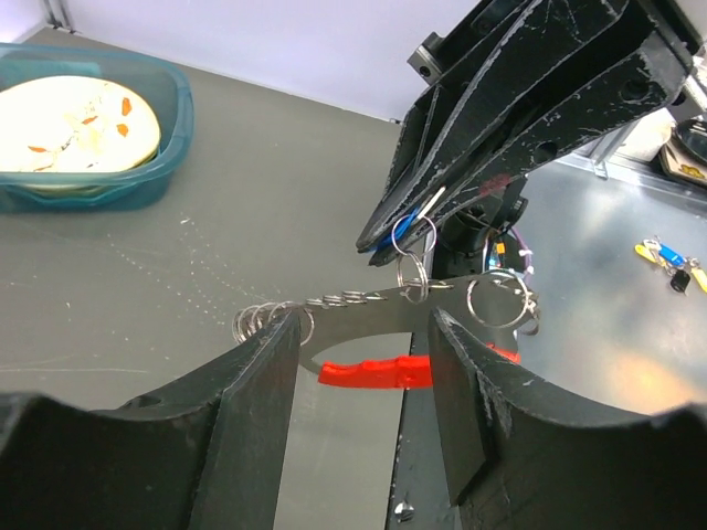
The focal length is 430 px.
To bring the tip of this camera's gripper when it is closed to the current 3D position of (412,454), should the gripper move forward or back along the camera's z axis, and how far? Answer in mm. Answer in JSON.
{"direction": "forward", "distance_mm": 283}

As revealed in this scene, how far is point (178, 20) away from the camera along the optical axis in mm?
732

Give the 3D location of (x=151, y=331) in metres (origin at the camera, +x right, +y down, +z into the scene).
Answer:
(-0.221, 0.070, 0.458)

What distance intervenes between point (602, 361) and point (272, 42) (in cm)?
70.2

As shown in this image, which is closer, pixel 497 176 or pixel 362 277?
pixel 497 176

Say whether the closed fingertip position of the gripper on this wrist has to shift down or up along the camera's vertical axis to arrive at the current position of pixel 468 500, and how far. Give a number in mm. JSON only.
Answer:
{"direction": "down", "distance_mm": 31}

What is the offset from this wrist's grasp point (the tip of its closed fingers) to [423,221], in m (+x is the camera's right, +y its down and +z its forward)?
(0.025, -0.037, 0.024)

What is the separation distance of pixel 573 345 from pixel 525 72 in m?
0.487

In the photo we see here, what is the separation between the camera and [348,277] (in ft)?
1.789

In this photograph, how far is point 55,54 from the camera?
581 millimetres

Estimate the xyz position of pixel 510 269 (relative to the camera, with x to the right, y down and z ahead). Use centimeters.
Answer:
(21.0, 0.6, 59.7)

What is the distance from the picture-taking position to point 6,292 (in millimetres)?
454

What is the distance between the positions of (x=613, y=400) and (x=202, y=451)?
568 mm

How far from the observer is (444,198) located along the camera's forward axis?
170 millimetres

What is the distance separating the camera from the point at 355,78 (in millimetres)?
752

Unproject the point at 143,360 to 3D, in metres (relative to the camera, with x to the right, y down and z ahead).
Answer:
(-0.221, 0.097, 0.439)

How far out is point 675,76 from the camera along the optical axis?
5.11 inches

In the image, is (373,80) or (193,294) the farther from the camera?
(373,80)

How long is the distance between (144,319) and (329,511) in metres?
0.275

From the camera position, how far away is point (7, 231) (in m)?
0.495

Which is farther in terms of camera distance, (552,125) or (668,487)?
(552,125)

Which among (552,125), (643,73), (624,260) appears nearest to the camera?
(643,73)

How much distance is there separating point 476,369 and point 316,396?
15.08 inches

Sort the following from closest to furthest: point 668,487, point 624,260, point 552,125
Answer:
1. point 668,487
2. point 552,125
3. point 624,260

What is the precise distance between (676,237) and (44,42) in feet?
3.671

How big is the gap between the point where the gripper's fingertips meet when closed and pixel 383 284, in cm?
40.2

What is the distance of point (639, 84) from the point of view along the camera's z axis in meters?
0.134
